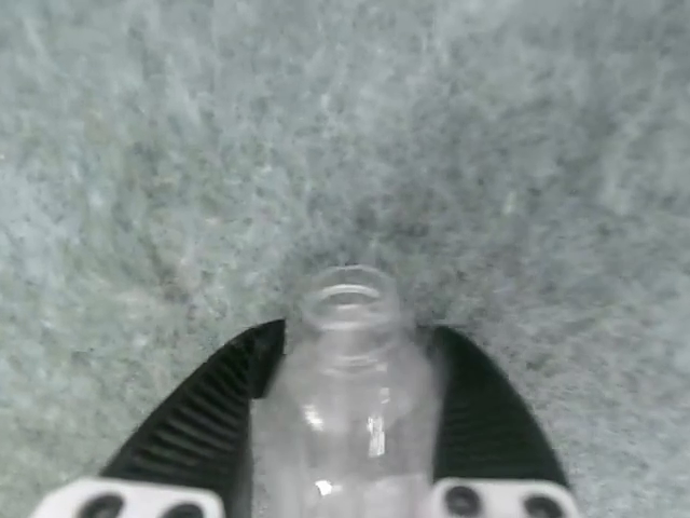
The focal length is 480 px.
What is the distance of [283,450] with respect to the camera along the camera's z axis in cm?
11.4

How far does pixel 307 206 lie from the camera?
0.382 ft

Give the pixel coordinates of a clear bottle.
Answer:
(345, 378)

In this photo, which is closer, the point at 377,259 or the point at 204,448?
the point at 204,448

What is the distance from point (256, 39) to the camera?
0.338 feet

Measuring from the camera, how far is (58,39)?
10.4 centimetres

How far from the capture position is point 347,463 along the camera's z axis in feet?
0.375

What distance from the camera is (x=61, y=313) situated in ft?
0.428

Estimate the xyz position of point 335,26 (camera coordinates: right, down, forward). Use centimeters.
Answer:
(-0.4, -4.9, 10.2)

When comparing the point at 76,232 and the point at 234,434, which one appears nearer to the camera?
the point at 234,434

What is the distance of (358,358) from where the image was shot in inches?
4.56

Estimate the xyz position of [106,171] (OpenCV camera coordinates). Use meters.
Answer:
(-0.058, -0.021, 0.115)

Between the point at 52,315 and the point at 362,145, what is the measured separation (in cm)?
9.5

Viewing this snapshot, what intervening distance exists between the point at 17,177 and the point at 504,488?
0.408 feet

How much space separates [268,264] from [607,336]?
0.295 ft

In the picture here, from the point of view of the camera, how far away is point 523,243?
11.9 cm

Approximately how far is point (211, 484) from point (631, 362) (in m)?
0.110

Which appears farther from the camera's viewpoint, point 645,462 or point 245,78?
point 645,462
